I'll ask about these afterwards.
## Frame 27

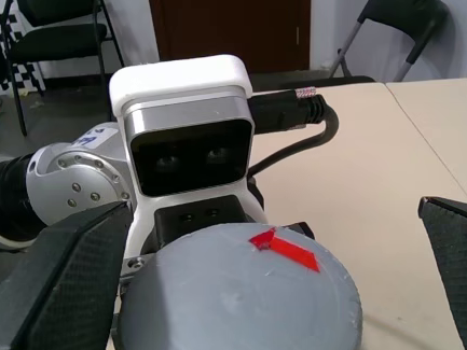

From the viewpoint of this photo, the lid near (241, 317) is eight centimetres away.
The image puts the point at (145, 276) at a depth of nine centimetres.
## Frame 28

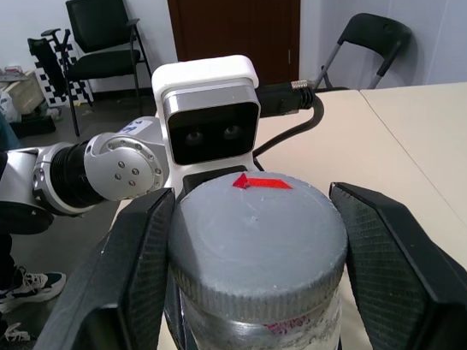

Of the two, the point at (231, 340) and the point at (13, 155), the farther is the point at (13, 155).
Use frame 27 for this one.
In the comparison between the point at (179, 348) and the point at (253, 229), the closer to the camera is the point at (179, 348).
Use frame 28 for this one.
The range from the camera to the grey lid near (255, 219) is nine centimetres.
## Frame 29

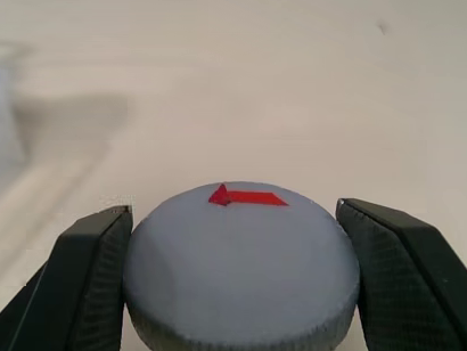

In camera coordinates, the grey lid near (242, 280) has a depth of eight centimetres.
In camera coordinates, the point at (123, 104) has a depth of twenty-five centimetres.
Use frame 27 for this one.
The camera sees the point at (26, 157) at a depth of twenty-six centimetres.
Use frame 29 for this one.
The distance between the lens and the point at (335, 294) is eight centimetres.
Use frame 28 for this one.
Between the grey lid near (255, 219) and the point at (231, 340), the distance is three centimetres.
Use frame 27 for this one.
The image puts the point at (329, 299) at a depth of eight centimetres.
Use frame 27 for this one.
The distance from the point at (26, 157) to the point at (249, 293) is twenty-two centimetres.
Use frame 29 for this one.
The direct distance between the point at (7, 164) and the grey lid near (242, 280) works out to seventeen centimetres.
